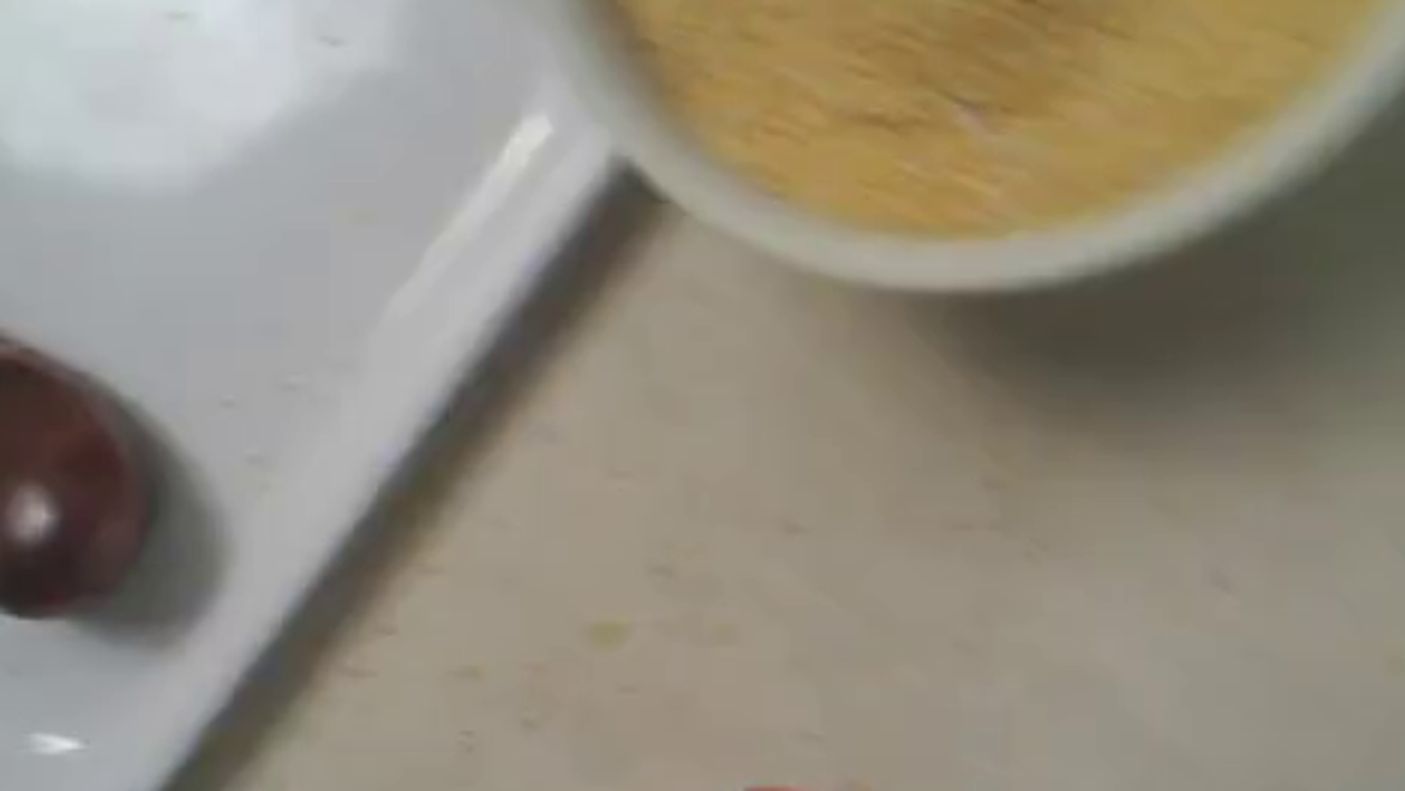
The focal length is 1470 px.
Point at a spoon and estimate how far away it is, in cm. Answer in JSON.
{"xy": [25, 474], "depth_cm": 26.0}
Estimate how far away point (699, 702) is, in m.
0.27
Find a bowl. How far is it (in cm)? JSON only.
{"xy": [1109, 241], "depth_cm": 19.3}
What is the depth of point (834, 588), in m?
0.26
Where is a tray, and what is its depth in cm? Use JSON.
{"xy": [229, 136], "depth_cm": 26.5}
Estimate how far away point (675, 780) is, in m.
0.27
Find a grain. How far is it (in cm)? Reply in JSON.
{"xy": [930, 49], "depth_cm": 20.3}
